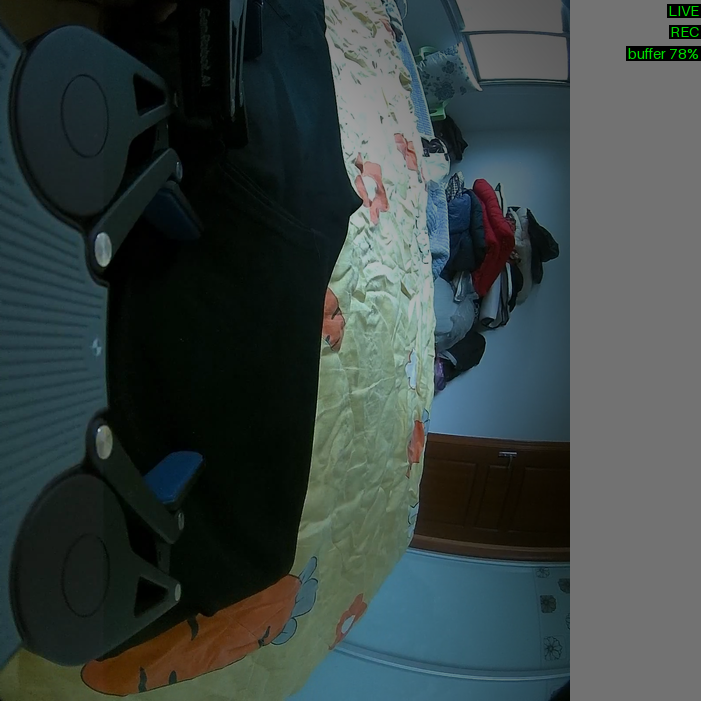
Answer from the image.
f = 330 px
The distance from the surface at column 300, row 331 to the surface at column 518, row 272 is 205.5 cm.
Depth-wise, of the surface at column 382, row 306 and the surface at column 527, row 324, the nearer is the surface at column 382, row 306.
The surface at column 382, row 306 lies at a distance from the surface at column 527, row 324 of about 212.1 cm.
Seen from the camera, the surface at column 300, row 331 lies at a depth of 18.3 cm.
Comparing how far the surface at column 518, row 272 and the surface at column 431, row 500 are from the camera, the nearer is the surface at column 518, row 272.
